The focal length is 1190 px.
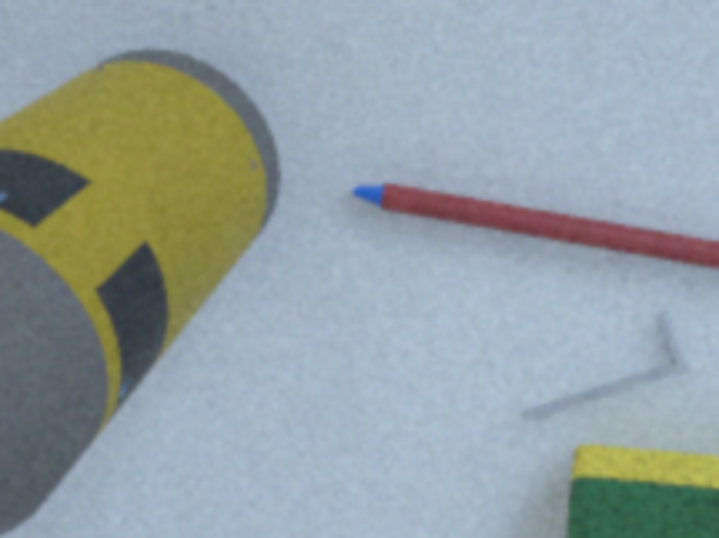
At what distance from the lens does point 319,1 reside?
35.3 centimetres

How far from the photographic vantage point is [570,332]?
37.5cm

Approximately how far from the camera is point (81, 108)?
314 millimetres

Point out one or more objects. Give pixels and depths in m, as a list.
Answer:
- pen [566,228]: 0.353 m
- hex key [623,382]: 0.374 m

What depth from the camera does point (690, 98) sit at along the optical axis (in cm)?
33.8

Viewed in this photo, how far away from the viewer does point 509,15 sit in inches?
13.43
